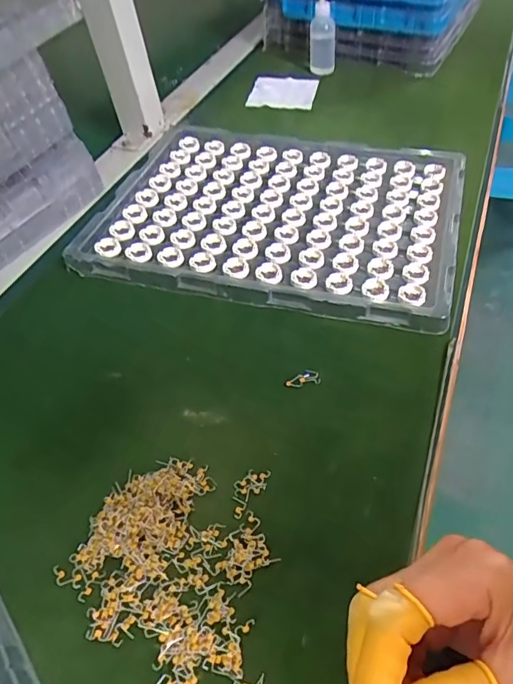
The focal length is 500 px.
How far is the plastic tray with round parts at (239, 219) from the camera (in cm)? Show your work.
Edges: (72, 239), (455, 280)
Actual size ≈ 39.1 cm
Apparent size = √((455 - 72)² + (280 - 239)²) = 385 px
Distance from the camera = focal length × actual size / apparent size = 500 × 39.1 / 385 = 50.8 cm
